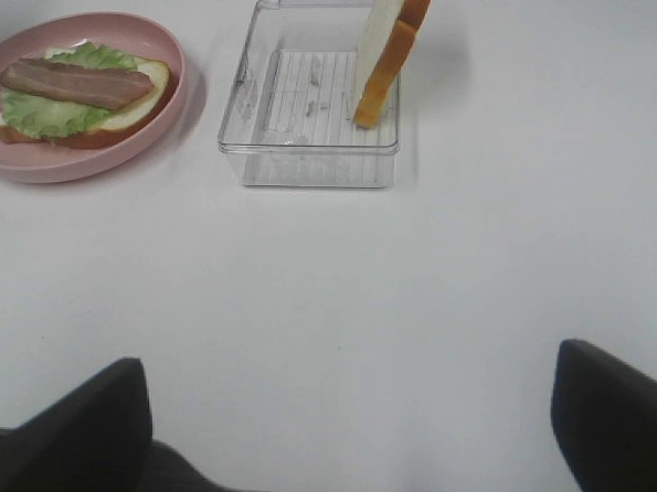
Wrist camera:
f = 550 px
- Which side of the image has the plate at 23,162 in it, left or right?
a: left
b: right
- a
- To put the plate at 23,162 dead centre, is aiming the camera a bit more to the left the correct fix?
a: yes
b: no
- a
